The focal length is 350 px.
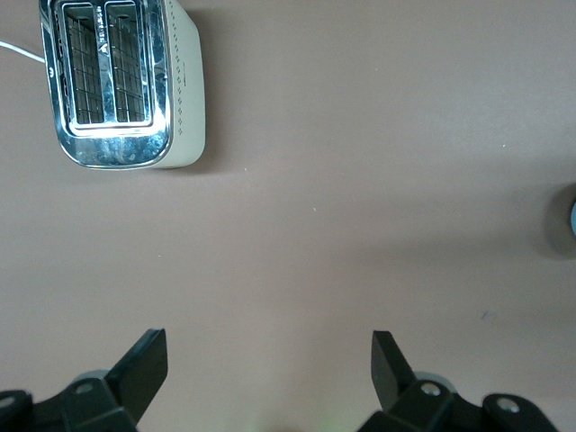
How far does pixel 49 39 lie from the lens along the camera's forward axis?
0.426 meters

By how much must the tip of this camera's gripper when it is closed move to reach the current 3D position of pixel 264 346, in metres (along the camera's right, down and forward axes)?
(-0.041, 0.181, 0.501)

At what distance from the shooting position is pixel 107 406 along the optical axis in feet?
0.346

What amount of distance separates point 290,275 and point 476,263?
1.112 feet

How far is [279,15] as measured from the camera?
575 millimetres

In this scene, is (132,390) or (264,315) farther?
(264,315)

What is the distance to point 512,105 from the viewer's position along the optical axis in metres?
0.585

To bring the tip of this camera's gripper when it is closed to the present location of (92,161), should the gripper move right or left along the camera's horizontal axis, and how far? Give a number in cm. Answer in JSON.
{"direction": "left", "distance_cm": 24.5}

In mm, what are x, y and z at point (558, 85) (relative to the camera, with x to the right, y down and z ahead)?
(447, -225, 578)

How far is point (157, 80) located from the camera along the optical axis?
43.0 centimetres

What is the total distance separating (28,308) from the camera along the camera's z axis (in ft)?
2.192

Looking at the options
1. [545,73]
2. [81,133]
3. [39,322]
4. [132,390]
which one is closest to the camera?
[132,390]

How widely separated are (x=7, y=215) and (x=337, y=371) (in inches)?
26.93

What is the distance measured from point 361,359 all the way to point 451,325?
0.591ft

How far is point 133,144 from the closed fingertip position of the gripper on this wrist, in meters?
0.368

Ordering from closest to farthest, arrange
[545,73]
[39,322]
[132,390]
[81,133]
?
[132,390], [81,133], [545,73], [39,322]

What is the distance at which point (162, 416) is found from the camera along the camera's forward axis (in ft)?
2.281

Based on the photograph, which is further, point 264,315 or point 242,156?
point 264,315

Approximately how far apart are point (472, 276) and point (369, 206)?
23.2cm

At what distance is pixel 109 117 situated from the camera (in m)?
0.438

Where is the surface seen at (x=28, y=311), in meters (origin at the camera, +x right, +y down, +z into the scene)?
(-0.508, 0.178, 0.669)

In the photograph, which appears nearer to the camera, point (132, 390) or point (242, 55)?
point (132, 390)

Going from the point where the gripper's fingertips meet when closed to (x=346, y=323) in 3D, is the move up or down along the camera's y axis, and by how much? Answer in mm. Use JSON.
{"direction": "down", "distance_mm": 132}

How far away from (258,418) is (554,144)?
74.3 cm

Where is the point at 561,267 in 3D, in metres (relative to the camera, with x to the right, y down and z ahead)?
(0.489, 0.087, 0.625)

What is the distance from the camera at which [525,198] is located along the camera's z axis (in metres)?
0.609

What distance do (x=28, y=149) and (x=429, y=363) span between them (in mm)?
839
